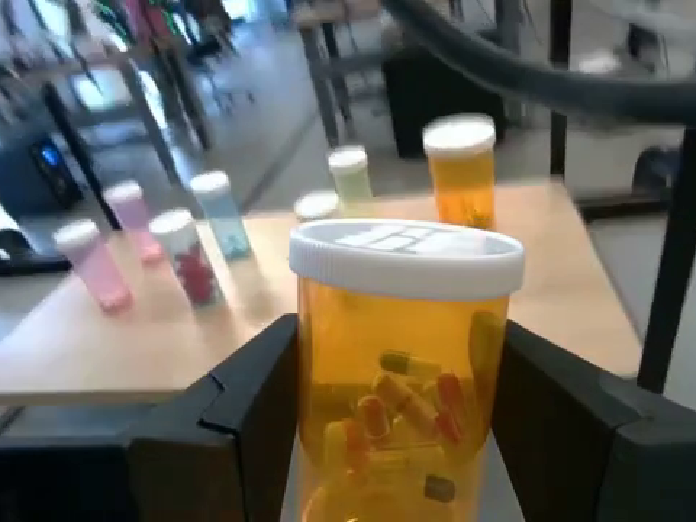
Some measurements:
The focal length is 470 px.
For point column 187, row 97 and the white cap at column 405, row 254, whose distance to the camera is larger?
point column 187, row 97
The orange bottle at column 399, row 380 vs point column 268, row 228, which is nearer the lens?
the orange bottle at column 399, row 380
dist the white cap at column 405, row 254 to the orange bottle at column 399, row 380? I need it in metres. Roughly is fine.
0.02 meters
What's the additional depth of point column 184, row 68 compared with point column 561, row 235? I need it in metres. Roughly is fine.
3.07 meters
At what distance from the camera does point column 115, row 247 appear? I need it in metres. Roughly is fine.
0.44 meters
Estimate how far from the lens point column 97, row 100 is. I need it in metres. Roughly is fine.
3.32 meters
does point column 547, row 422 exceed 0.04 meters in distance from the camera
yes
